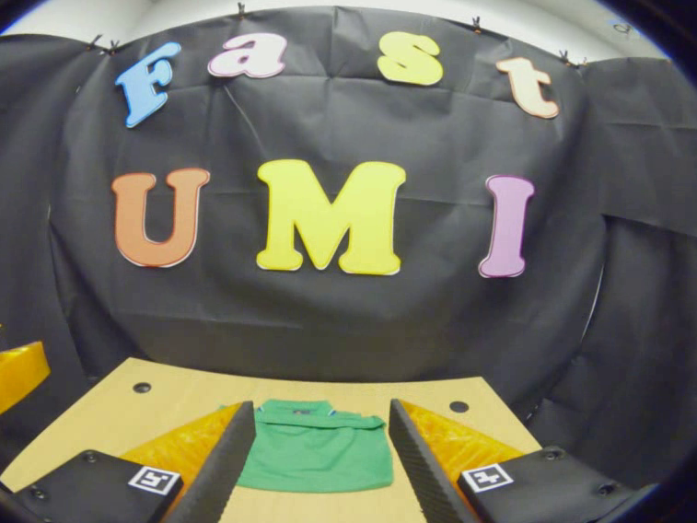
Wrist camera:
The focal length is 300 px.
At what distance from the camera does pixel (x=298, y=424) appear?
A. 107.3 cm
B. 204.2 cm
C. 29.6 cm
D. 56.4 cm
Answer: D.
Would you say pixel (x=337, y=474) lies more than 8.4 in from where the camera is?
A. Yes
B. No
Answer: A.
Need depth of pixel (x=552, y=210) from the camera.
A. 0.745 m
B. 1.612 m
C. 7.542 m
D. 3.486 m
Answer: A.
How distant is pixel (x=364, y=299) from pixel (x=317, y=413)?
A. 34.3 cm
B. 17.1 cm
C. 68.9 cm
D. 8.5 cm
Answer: A.
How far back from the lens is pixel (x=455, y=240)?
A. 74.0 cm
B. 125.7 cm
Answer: A.
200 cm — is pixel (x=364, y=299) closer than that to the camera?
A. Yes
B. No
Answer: A.
